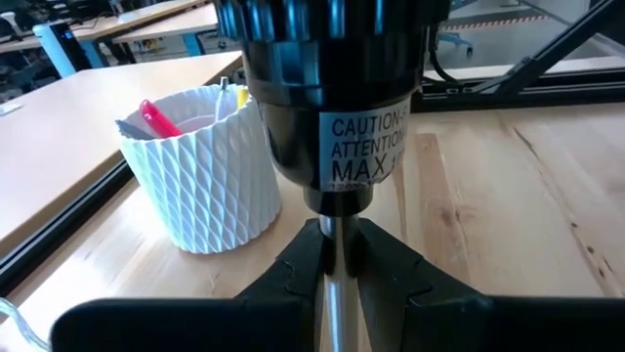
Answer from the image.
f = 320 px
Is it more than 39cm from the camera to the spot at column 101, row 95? yes
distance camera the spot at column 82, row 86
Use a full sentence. The spot at column 82, row 86 appears at a camera distance of 100.7cm.
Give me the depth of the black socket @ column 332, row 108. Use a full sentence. The camera's distance to the black socket @ column 332, row 108 comes out to 6.5cm.
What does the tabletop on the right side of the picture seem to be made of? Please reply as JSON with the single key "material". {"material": "wood"}
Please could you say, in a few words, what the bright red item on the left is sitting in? A white cup with a diamond pattern
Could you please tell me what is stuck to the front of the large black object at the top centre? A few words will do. A printed caution label
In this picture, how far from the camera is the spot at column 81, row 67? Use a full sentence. The camera's distance to the spot at column 81, row 67 comes out to 185.0cm.
